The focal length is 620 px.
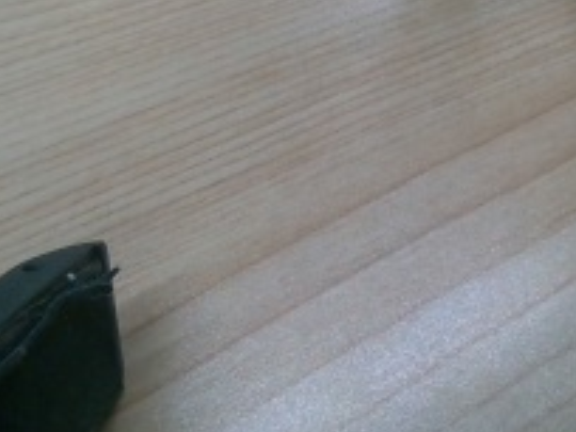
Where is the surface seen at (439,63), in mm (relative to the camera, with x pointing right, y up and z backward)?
(33, 33, -130)

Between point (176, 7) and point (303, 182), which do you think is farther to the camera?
point (176, 7)

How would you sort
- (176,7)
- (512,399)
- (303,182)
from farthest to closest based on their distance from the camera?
(176,7), (303,182), (512,399)

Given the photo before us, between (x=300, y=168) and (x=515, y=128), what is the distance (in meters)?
0.04

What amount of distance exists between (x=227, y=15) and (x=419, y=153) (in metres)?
0.05

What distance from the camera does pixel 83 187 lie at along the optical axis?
12.2 centimetres

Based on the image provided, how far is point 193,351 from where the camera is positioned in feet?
0.35

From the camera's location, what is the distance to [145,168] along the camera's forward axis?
0.405 feet

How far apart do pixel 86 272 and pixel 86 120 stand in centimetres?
5.7

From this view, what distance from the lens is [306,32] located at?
0.444 ft

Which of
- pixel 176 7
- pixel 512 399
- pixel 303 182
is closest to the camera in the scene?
pixel 512 399

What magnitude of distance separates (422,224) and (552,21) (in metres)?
0.06

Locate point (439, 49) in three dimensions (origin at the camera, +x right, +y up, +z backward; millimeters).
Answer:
(33, 36, -132)

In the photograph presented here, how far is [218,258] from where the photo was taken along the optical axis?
4.51 inches

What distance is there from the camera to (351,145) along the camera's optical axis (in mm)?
123

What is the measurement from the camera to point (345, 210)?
11.7 cm

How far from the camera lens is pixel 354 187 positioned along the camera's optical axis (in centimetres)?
11.9

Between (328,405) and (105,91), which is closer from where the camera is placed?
(328,405)

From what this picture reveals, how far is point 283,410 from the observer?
0.10 m

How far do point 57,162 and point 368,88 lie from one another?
6.4 cm

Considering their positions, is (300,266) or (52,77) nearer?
(300,266)

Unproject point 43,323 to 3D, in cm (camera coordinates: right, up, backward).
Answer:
(-2.7, -1.2, -7.1)

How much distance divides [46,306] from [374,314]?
56mm
